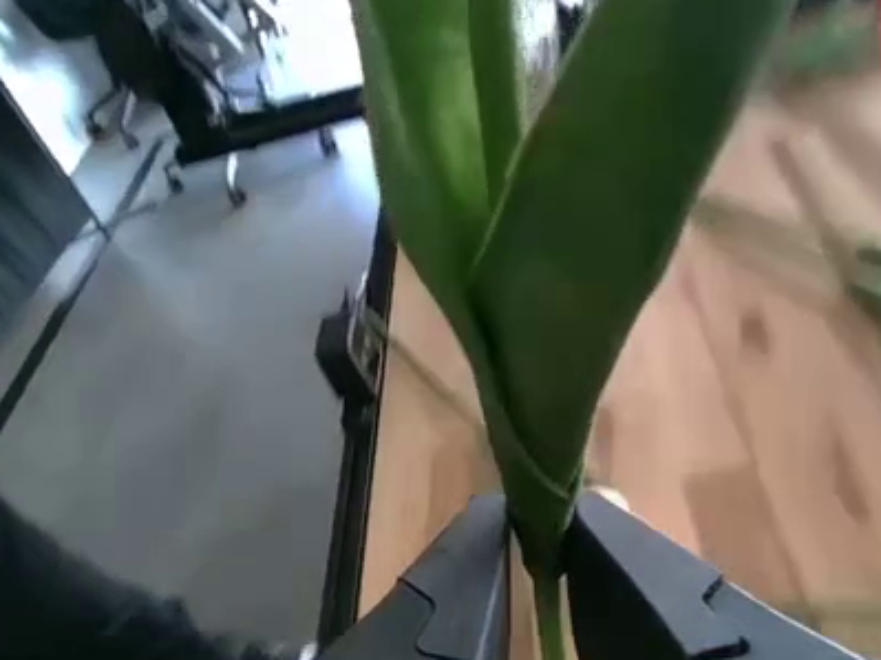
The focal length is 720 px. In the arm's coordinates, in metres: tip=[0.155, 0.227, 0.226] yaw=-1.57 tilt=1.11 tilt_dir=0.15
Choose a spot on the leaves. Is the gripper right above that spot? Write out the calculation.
Leaves: pixel (579, 246)
Spot straight below the gripper: (551, 519)
Offset right in the image ≈ 0.013 m
Offset up in the image ≈ 0.005 m
Image right, in the arm's axes = (cos(yaw), sin(yaw)) = (cos(-1.57), sin(-1.57)) = (0.001, -1.000)
Image up, in the arm's axes = (-sin(yaw), cos(yaw)) = (1.000, 0.001)
Move = offset right × image right + offset up × image up = 0.013 × (0.001, -1.000) + 0.005 × (1.000, 0.001) = (0.005, -0.013) m
Target = tip + move = (0.155, 0.227) + (0.005, -0.013) = (0.160, 0.214) m
Distance to move = √(0.005² + (-0.013)²) = 0.014 m
Lined up (within 0.02 m)? 0.014 < 0.02, so yes
